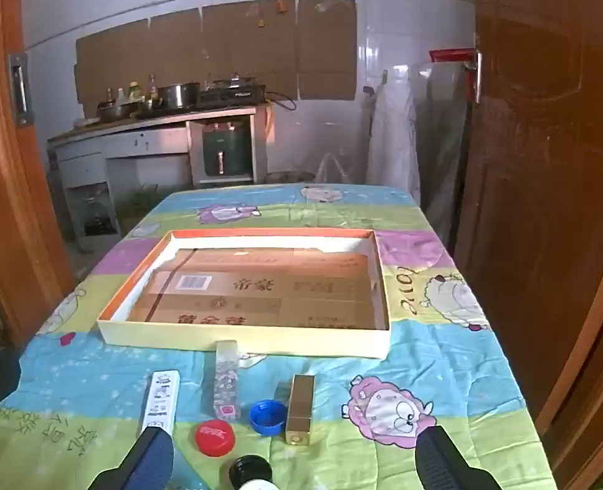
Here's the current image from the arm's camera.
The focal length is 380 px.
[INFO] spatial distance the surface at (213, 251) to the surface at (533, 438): 46.5 cm
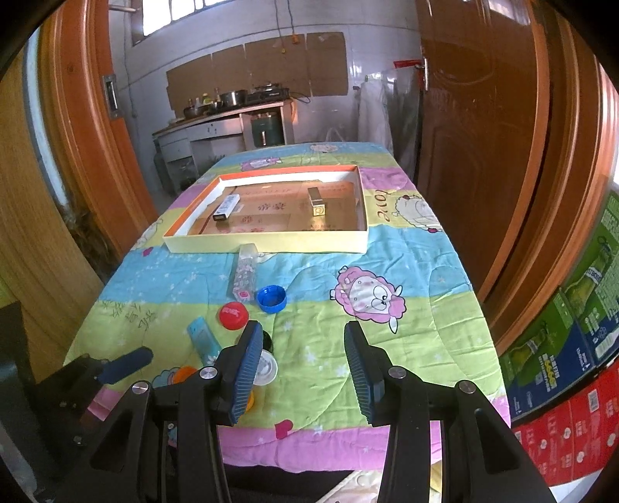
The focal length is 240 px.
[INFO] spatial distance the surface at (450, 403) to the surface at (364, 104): 164.0 cm
